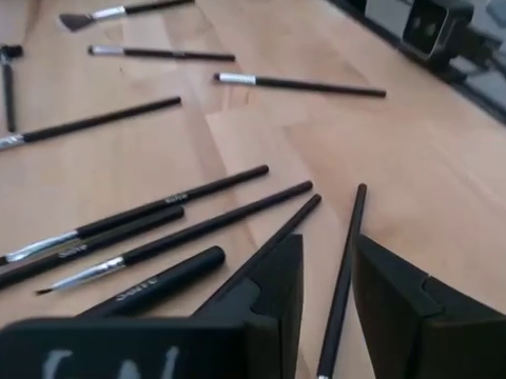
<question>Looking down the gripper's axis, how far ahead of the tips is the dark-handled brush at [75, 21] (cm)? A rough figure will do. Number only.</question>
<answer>31</answer>
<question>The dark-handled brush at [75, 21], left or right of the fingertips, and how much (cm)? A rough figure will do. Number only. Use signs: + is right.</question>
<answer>-25</answer>
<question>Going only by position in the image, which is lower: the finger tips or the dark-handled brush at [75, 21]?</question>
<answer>the finger tips</answer>
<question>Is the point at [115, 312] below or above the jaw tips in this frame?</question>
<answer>below</answer>
